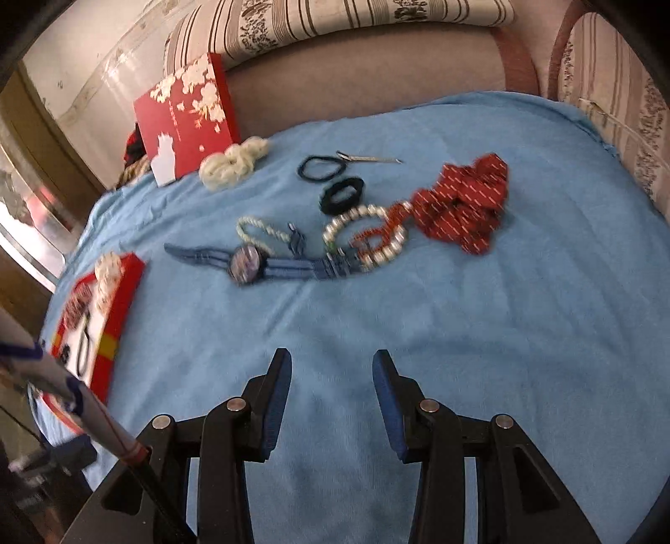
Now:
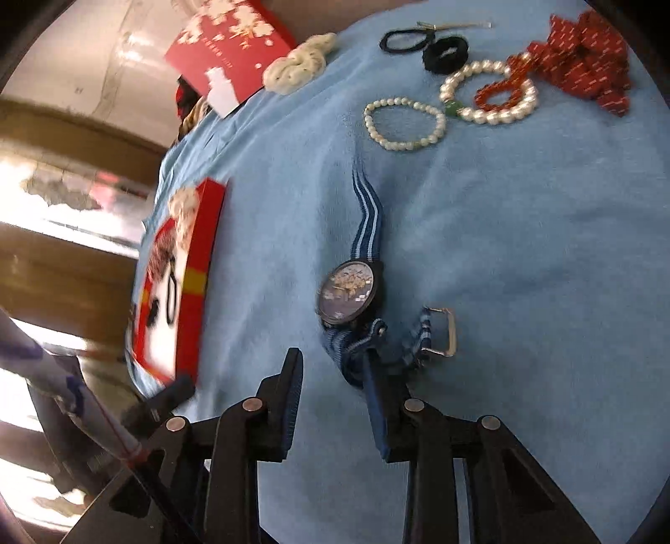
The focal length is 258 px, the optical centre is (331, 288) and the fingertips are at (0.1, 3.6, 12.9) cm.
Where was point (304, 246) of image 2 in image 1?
[199, 341]
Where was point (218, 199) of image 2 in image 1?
[137, 275]
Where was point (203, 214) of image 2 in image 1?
[123, 286]
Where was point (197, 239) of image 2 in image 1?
[115, 308]
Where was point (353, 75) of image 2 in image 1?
[267, 194]
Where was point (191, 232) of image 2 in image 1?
[111, 301]
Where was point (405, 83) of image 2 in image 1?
[302, 214]
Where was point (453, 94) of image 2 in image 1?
[334, 234]
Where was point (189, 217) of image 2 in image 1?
[110, 284]
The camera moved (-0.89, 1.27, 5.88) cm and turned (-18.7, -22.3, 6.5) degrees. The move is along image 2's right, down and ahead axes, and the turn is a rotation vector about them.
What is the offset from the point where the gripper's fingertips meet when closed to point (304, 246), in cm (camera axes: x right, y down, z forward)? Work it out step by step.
Match in image 1: (199, 341)
Lens distortion: too large to triangulate
Depth by eye ~ 18.3 cm
Right of the camera = (x - centre x) * depth / focal length = (304 - 331) * 18.3 / 258 = -1.9 cm
Down from the camera = (y - centre y) * depth / focal length = (246 - 288) * 18.3 / 258 = -3.0 cm
From the fingertips = (right, down, depth) - fingertips = (-1.9, -3.0, 18.3) - (0.1, 3.6, 12.9) = (-2.0, -6.6, 5.4) cm
Would closing now pinch that exact spot? no
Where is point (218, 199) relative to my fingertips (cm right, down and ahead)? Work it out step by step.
Match in image 1: (137, 275)
Lens distortion: too large to triangulate
Depth by eye ~ 29.4 cm
Right of the camera ~ -14.5 cm
Down from the camera ~ -11.3 cm
From the fingertips = (right, down, depth) - fingertips = (-14.5, -11.3, 29.4) - (0.1, 3.6, 12.9) = (-14.6, -14.9, 16.5) cm
Would closing now pinch that exact spot? no
